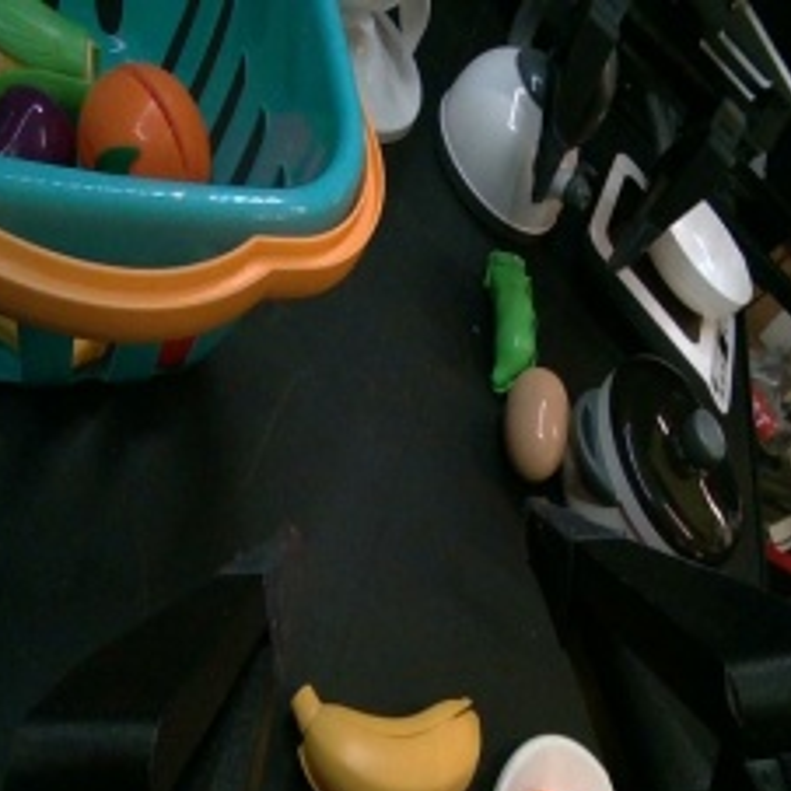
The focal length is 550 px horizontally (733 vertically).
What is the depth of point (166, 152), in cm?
24.7
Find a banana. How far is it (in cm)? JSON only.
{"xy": [390, 754], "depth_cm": 23.8}
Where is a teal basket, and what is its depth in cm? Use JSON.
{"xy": [208, 211], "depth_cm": 15.2}
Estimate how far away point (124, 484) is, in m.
0.257
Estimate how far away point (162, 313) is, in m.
0.142
